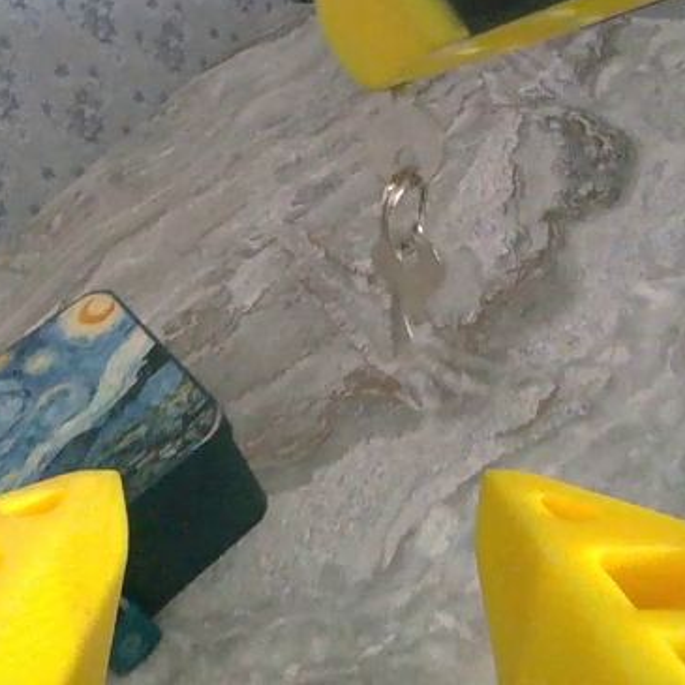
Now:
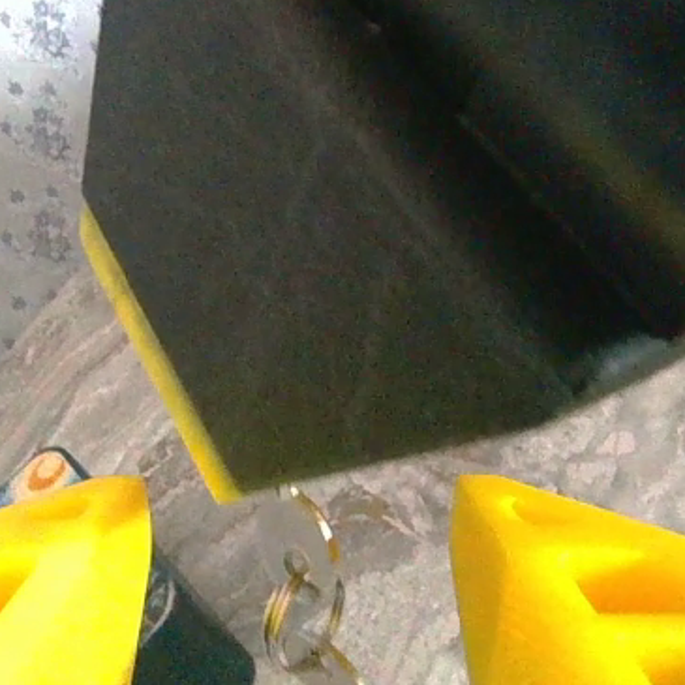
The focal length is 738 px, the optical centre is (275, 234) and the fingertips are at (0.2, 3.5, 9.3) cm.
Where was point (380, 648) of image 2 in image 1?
[382, 497]
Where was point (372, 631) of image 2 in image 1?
[377, 483]
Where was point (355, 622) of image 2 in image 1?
[362, 474]
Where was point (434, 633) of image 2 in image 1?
[433, 488]
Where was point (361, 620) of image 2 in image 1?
[367, 473]
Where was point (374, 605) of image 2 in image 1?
[381, 462]
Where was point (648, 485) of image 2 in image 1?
[636, 390]
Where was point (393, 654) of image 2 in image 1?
[394, 501]
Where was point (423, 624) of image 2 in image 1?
[424, 481]
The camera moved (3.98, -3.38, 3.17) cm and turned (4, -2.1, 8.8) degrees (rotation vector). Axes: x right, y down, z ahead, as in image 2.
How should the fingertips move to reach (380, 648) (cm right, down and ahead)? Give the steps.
In image 1: (382, 497)
Lens distortion: small
With the camera's turn undone = (382, 497) rotated by (-4, 2.1, -8.8) degrees = (457, 536)
Disparity in y = 536 - 648 = -112 px
Pixels from centre = 536 - 234 = 302 px
Depth = (focal length * move down - pixels from centre * move ahead) / disparity = (738 * (-3.38) - 302 * 3.17) / (-112) = (-2494.44 - 957.34) / (-112) = -3451.78 / (-112) = 30.8 cm
Right of the camera = (x - centre x) * depth / focal length = (380 - 275) * 30.8 / 738 = 4.4 cm
Down from the camera = (y - centre y) * depth / focal length = (648 - 234) * 30.8 / 738 = 17.3 cm
From the fingertips = (right, down, depth) - fingertips = (4.4, 17.3, 30.8) - (0.2, 3.5, 9.3) = (4.2, 13.8, 21.5) cm
Between the fingers? no
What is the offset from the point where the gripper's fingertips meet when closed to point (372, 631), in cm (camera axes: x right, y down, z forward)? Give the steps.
In image 1: (377, 483)
Lens distortion: small
With the camera's turn undone = (377, 483) rotated by (-4, 2.1, -8.8) degrees = (450, 522)
Disparity in y = 522 - 631 = -109 px
Pixels from centre = 522 - 234 = 288 px
Depth = (focal length * move down - pixels from centre * move ahead) / disparity = (738 * (-3.38) - 288 * 3.17) / (-109) = (-2494.44 - 912.96) / (-109) = -3407.4 / (-109) = 31.3 cm
Right of the camera = (x - centre x) * depth / focal length = (372 - 275) * 31.3 / 738 = 4.1 cm
Down from the camera = (y - centre y) * depth / focal length = (631 - 234) * 31.3 / 738 = 16.8 cm
From the fingertips = (right, down, depth) - fingertips = (4.1, 16.8, 31.3) - (0.2, 3.5, 9.3) = (3.9, 13.3, 22.0) cm
Between the fingers? no
